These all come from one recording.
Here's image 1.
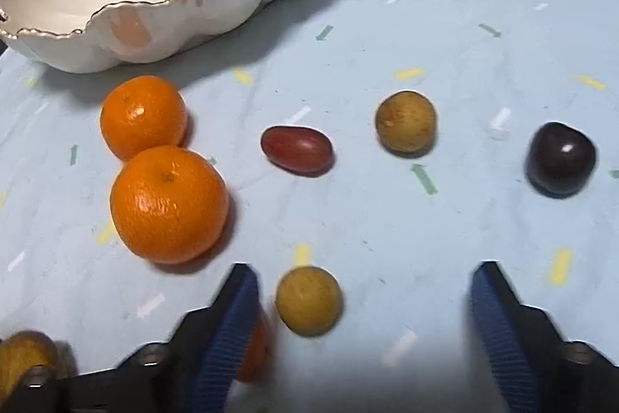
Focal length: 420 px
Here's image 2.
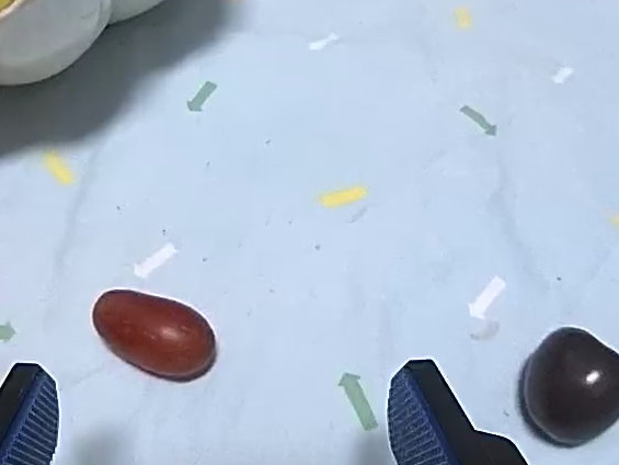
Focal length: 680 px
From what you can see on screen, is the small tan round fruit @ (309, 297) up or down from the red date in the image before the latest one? down
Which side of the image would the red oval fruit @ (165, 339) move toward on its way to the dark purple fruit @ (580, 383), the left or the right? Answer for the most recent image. right
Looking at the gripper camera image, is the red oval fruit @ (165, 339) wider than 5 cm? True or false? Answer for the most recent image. false
